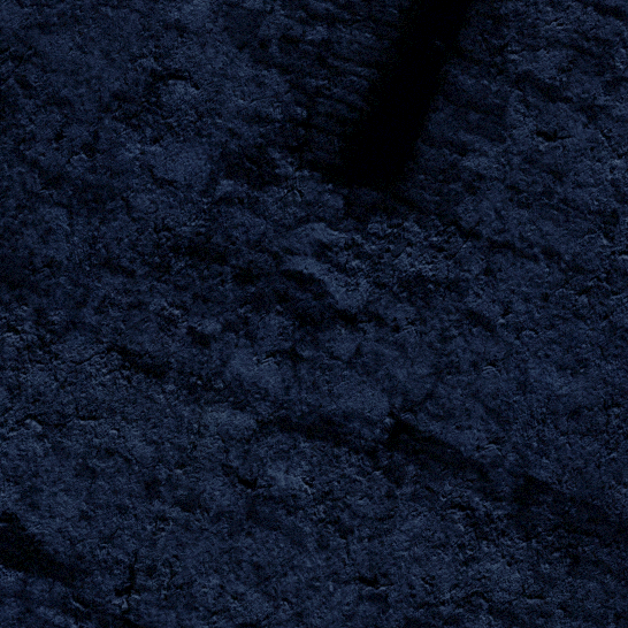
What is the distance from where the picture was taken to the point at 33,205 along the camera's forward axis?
1.43 m

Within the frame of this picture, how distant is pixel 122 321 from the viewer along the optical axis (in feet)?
4.59

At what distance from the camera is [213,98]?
143 cm

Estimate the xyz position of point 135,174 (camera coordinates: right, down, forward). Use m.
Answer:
(-0.67, -0.52, 1.42)

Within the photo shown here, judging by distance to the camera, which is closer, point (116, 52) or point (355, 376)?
point (355, 376)

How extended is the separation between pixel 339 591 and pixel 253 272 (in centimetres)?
124

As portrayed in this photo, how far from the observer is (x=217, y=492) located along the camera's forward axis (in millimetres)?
1354

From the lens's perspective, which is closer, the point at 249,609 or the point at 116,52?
the point at 249,609

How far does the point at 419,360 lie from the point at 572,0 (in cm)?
144

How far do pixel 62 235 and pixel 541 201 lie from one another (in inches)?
70.3

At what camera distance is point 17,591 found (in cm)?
136

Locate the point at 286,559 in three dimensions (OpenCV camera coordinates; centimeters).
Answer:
(-10, 92, 133)

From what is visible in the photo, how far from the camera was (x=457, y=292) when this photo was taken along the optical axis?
136 cm

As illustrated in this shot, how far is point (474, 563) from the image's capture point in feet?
4.29

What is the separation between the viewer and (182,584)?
1342 mm

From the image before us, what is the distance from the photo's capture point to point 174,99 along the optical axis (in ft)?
4.70

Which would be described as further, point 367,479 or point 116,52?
point 116,52

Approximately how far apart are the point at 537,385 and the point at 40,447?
187cm

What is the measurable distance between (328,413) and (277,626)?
820mm

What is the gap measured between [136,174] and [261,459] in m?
1.16

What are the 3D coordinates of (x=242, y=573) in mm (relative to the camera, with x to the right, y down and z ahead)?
(-267, 974, 1336)
